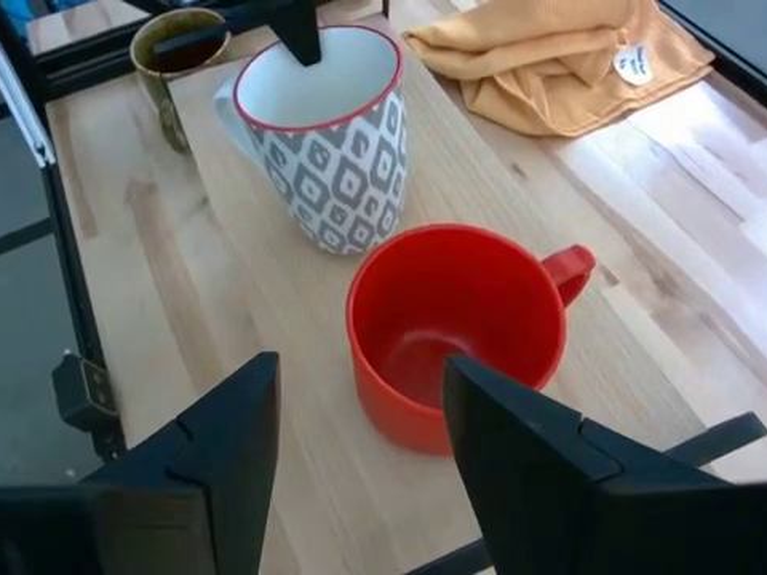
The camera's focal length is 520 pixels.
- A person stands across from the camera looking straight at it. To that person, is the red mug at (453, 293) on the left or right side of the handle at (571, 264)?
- right
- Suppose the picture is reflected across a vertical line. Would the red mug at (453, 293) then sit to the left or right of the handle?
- right
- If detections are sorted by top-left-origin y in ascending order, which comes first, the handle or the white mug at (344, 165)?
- the white mug
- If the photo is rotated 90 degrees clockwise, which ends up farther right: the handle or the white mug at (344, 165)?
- the white mug
